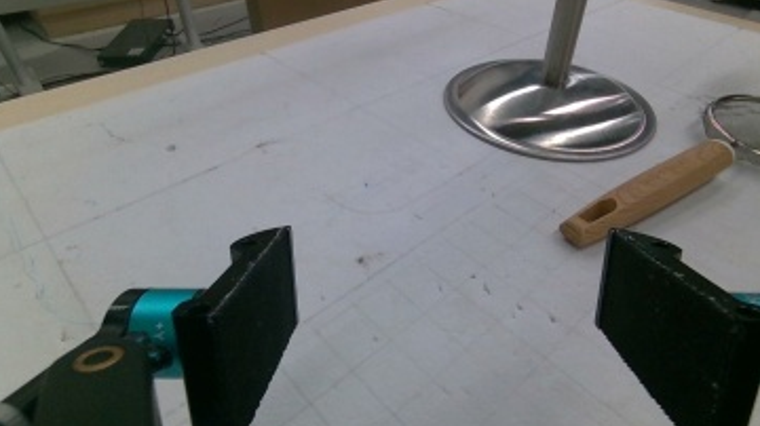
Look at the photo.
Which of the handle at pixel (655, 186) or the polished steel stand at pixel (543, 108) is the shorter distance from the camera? handle
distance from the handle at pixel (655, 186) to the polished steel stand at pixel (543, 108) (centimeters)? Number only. 10.5
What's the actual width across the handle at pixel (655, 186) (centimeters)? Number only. 2.1
